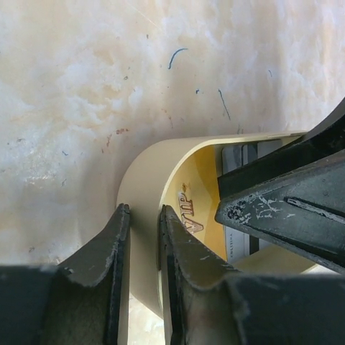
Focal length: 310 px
Relative to the gripper, the gold card at <192, 208> is on the right.
The axial distance from the jaws to the gold card at <192, 208> is 1.0 inches.
